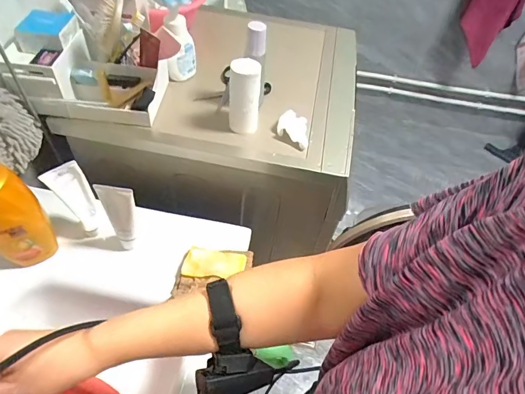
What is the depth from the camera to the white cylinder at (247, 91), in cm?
67.1
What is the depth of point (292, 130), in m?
0.698
